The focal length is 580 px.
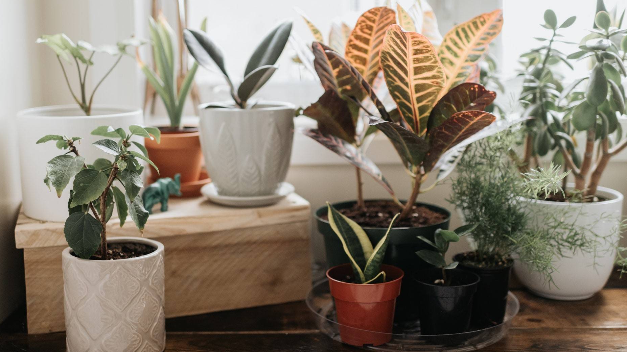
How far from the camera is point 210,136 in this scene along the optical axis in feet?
3.17

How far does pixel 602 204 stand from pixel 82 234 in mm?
804

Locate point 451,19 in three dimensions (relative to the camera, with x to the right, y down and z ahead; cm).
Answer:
(31, -35, 130)

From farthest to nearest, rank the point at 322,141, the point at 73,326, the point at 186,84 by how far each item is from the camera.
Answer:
the point at 186,84, the point at 322,141, the point at 73,326

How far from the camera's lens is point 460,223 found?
48.7 inches

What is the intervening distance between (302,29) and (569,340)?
2.77 ft

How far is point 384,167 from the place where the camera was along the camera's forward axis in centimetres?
123

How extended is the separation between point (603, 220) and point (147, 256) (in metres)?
0.73

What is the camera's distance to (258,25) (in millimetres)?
1306

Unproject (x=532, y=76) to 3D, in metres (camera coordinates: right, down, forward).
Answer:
(0.40, -0.18, 1.05)

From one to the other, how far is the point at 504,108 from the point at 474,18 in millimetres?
422

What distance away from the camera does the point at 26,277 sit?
0.87 m

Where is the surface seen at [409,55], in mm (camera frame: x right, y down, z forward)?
(128, -161, 778)

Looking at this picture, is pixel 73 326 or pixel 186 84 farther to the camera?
pixel 186 84

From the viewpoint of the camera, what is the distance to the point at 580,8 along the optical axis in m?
1.31

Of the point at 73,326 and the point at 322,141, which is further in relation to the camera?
the point at 322,141

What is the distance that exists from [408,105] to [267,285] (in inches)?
15.8

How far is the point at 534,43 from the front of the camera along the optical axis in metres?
1.33

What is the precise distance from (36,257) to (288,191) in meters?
0.43

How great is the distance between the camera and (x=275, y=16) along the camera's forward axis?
131cm

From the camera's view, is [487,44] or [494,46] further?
[494,46]

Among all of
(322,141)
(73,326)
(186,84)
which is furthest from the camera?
(186,84)

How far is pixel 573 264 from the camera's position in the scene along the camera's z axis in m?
0.98
